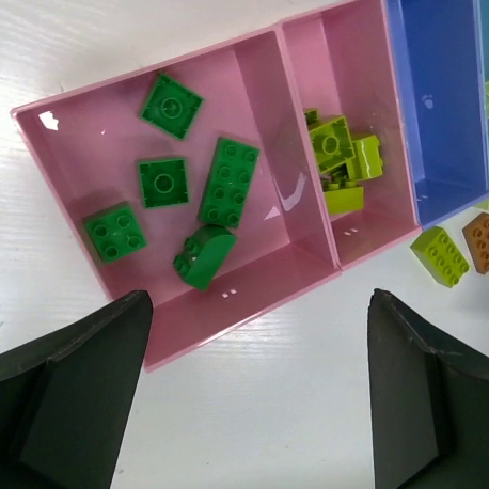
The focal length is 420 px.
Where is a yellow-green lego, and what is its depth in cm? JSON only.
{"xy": [434, 247], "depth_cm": 40.4}
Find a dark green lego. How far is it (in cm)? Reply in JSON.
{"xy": [234, 160], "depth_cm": 30.9}
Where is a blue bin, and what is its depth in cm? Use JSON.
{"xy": [434, 28], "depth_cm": 31.8}
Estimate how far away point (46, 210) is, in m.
0.284
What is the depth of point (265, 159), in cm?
32.9
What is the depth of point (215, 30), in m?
0.290
